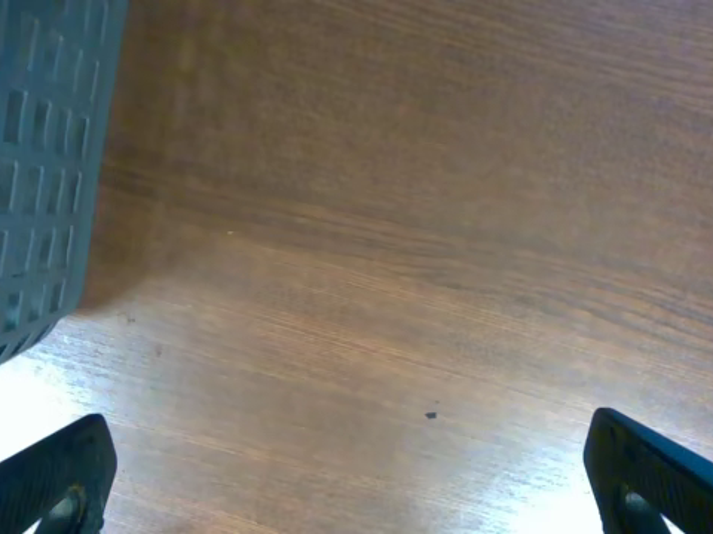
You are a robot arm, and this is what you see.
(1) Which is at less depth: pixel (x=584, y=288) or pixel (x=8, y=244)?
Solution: pixel (x=8, y=244)
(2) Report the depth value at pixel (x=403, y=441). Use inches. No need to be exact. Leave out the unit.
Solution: 15
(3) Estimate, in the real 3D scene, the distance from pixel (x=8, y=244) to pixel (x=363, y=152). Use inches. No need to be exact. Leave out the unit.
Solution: 9
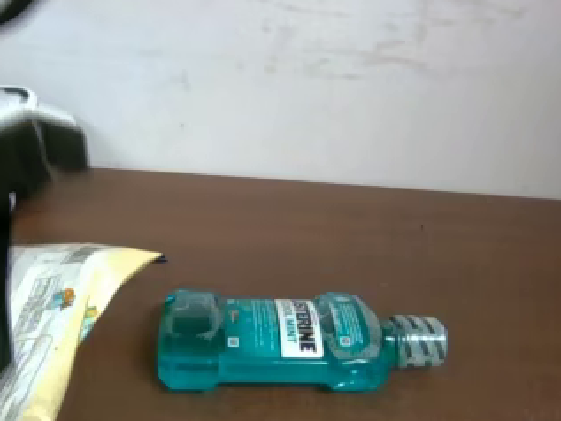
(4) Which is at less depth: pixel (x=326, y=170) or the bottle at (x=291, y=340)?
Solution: bottle at (x=291, y=340)
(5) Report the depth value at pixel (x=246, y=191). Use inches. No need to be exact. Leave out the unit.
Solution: 24
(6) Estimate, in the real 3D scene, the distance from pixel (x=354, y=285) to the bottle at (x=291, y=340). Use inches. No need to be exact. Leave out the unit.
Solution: 5
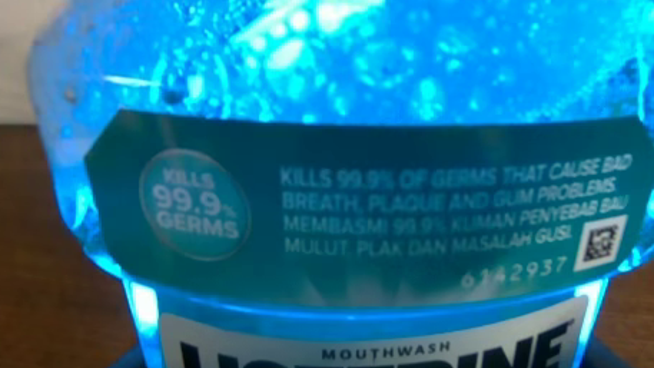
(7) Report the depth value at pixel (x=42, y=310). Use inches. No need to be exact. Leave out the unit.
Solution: 11
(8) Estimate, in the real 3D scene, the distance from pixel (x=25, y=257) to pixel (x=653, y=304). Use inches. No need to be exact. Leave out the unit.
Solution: 13
